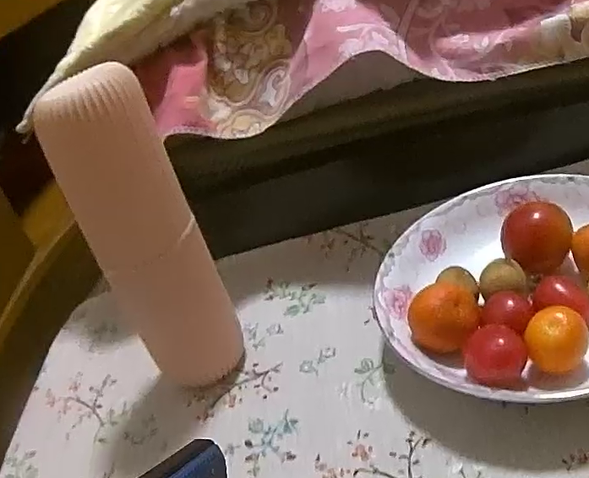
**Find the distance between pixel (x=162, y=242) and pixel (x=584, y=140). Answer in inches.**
11.7 in

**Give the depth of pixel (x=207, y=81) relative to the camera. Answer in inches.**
16.2 in

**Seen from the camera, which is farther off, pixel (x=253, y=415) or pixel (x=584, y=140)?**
pixel (x=584, y=140)

